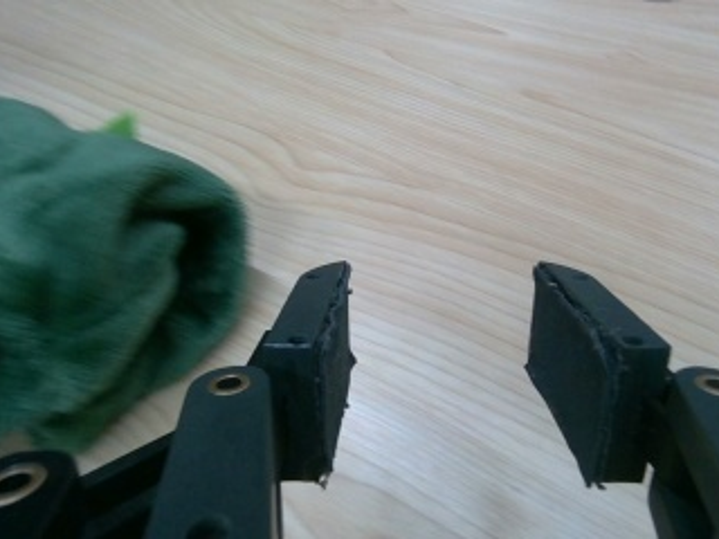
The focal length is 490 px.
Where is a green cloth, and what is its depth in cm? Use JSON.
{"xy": [84, 230], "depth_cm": 14.6}
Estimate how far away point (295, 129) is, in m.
0.26
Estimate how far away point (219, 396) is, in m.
0.07
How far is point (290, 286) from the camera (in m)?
0.20
